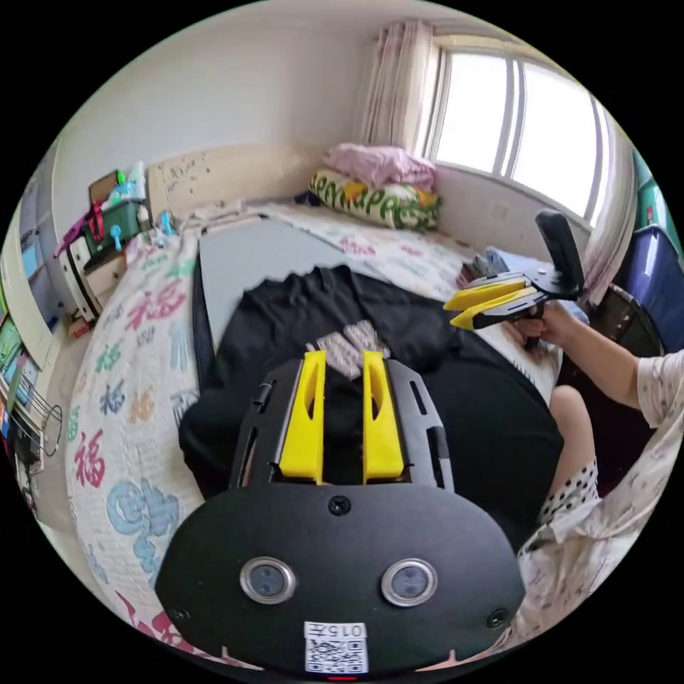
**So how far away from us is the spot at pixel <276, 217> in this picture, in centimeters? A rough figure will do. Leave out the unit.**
160

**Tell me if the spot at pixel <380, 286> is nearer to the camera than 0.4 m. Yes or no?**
no

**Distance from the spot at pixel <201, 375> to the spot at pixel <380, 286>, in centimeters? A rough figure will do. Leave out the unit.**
65

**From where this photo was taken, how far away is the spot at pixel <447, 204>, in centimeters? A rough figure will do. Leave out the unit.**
174

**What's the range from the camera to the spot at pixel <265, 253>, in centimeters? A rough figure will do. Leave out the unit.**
91

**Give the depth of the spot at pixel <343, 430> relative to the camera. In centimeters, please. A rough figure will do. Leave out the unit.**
36

